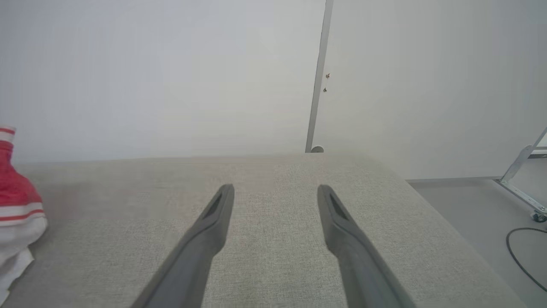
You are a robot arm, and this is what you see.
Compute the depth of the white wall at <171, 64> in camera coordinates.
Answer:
~467 mm
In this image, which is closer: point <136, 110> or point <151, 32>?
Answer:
Point <151, 32>
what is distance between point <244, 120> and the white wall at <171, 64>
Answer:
~212 mm
